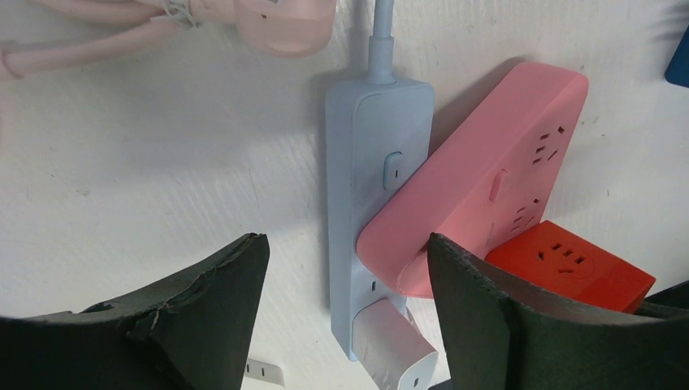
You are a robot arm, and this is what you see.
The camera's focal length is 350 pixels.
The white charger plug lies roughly 6.5 cm from the fingertips.
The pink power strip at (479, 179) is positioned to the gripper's right.
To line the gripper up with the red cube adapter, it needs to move 11.4 cm right.
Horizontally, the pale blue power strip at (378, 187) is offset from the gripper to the right.
